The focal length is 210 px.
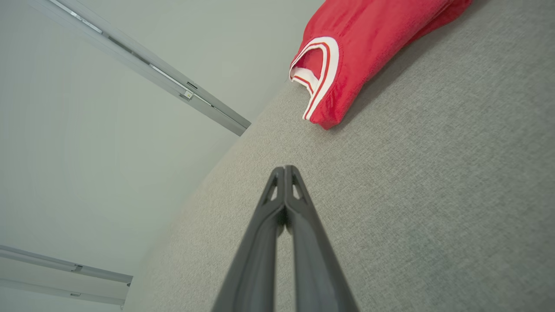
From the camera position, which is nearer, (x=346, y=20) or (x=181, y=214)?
(x=346, y=20)

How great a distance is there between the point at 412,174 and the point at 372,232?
5.4cm

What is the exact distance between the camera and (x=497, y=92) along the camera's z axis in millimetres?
143

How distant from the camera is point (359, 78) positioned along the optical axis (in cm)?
20.2

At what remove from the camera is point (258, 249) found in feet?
0.212

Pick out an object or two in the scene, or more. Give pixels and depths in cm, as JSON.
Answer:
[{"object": "garment", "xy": [360, 52], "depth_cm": 20.5}]

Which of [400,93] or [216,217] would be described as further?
[216,217]

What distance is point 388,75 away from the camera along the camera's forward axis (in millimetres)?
218

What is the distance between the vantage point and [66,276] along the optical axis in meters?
0.924

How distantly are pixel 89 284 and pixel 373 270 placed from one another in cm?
139.5

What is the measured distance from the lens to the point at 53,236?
75.9 centimetres

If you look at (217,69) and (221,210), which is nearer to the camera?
(221,210)

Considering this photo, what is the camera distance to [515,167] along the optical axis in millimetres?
122

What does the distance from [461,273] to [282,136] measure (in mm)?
234

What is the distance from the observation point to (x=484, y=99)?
0.481ft

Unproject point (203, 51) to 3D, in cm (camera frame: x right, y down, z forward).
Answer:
(-20.5, -29.0, 59.5)

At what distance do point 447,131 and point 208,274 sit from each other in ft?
1.034

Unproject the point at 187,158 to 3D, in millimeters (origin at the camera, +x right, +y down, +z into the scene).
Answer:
(-333, 14, 795)
